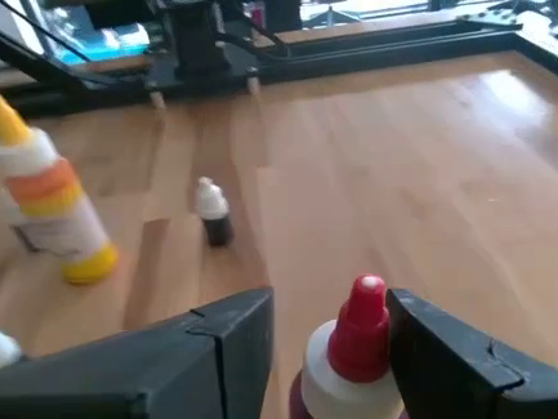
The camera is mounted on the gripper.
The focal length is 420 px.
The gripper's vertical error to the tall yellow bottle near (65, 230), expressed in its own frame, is 25 mm down.
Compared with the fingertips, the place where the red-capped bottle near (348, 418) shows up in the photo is lower.
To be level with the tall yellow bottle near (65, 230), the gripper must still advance 124 mm.
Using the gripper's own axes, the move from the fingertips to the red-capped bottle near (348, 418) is 1 mm to the right, 16 mm down and 23 mm back.
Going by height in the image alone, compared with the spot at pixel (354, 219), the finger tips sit lower.
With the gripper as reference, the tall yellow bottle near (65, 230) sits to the left.
